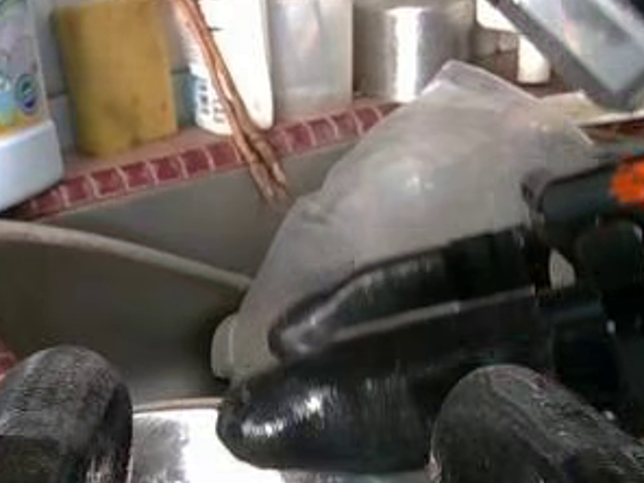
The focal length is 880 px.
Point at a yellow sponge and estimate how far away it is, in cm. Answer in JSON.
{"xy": [116, 62], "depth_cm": 54.5}
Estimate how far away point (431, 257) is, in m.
0.23
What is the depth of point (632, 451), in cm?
7.6
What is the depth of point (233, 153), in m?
0.56
